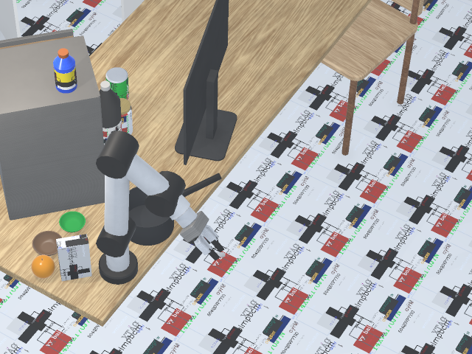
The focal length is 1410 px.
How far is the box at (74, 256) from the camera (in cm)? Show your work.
Actual size ≈ 9.2 cm
Edges: (58, 259), (89, 255)
Size in pixels = √((89 - 58)² + (259 - 255)²) = 31 px
Distance from the camera = focal length · actual size / size in pixels = 1410 · 9.2 / 31 = 418.5 cm
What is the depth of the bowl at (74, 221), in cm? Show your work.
Actual size ≈ 8.1 cm
Edges: (59, 221), (85, 221)
Size in pixels = 85 - 59 = 26 px
Distance from the camera = focal length · actual size / size in pixels = 1410 · 8.1 / 26 = 439.3 cm
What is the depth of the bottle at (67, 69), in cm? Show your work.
Actual size ≈ 6.1 cm
Edges: (54, 71), (75, 69)
Size in pixels = √((75 - 54)² + (71 - 69)²) = 21 px
Distance from the camera = focal length · actual size / size in pixels = 1410 · 6.1 / 21 = 409.6 cm
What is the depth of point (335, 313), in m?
5.216
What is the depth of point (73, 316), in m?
5.178
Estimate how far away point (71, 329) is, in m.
5.143
